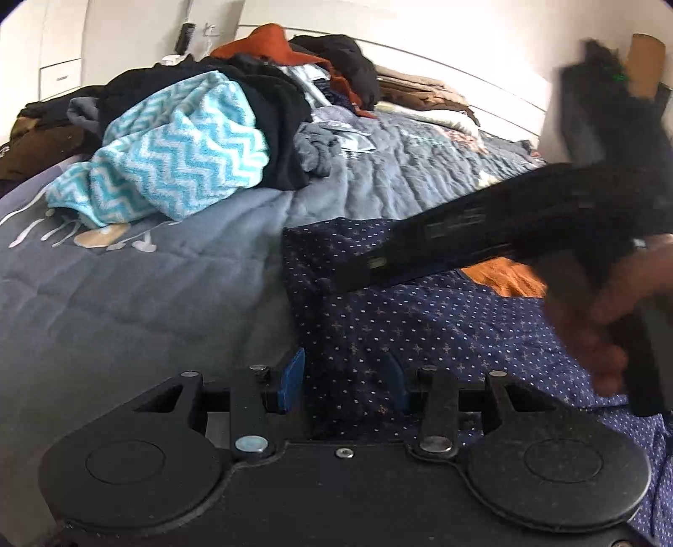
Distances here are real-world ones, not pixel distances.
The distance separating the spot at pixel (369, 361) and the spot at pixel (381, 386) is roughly 1.6 centimeters.
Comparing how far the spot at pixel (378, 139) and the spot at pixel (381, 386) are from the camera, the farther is the spot at pixel (378, 139).
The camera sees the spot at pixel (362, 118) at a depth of 83.9 centimeters.
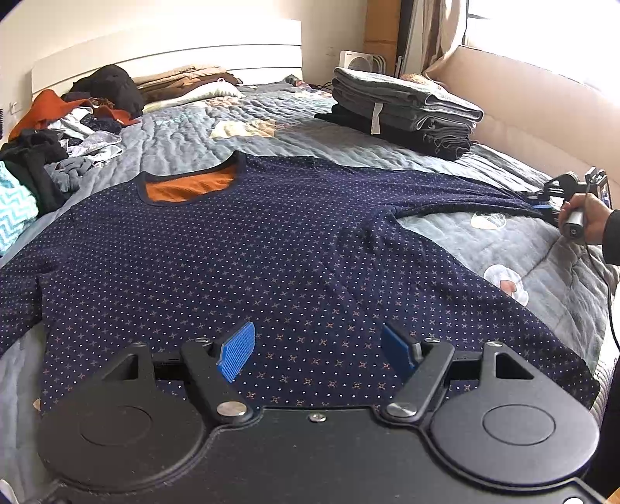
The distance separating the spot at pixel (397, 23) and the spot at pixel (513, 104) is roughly 96.2 centimeters.
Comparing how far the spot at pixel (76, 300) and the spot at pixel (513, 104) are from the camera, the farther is the spot at pixel (513, 104).
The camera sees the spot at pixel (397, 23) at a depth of 143.5 centimeters.
